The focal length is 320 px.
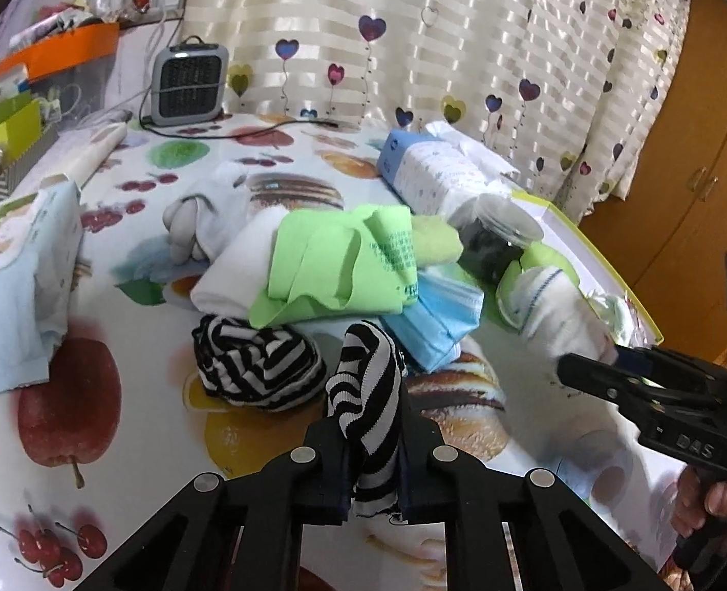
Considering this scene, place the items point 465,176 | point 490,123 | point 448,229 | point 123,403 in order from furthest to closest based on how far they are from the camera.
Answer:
point 490,123 → point 465,176 → point 448,229 → point 123,403

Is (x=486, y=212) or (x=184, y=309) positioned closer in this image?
(x=184, y=309)

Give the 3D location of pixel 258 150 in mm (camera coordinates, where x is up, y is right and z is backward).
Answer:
(180, -130, -348)

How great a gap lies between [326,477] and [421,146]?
1.038 ft

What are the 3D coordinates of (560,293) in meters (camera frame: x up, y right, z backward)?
(0.002, 0.117, -0.162)

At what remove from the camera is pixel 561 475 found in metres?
0.15

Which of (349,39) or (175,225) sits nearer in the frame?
(175,225)

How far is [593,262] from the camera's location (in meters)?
0.36

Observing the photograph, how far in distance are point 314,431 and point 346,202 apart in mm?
250

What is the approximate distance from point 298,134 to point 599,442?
51.2 cm

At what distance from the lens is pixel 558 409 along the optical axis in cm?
19.0

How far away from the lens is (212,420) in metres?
0.13

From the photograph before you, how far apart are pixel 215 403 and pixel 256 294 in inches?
2.37

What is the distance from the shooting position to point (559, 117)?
70.1 centimetres

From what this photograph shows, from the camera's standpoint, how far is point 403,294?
17.6 centimetres

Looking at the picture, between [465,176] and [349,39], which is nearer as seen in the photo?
[465,176]

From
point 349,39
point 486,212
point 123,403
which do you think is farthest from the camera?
point 349,39

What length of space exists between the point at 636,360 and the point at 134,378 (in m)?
0.30

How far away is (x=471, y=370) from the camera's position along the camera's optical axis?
0.20m

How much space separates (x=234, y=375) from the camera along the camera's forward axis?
131 millimetres

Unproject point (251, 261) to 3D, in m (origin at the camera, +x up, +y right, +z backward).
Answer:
(0.020, -0.064, -0.172)

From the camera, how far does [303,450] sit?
7.8 cm

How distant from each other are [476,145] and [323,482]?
0.35 meters
